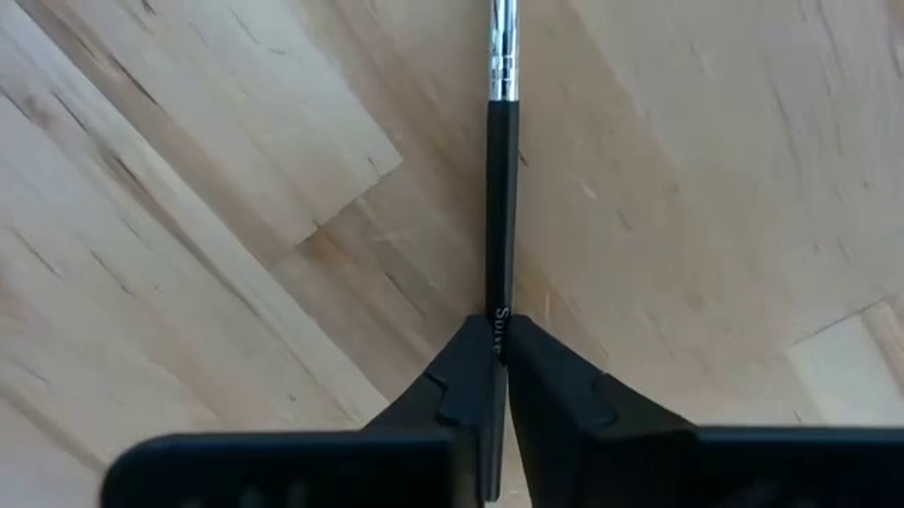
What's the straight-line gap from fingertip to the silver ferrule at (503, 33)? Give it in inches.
2.5

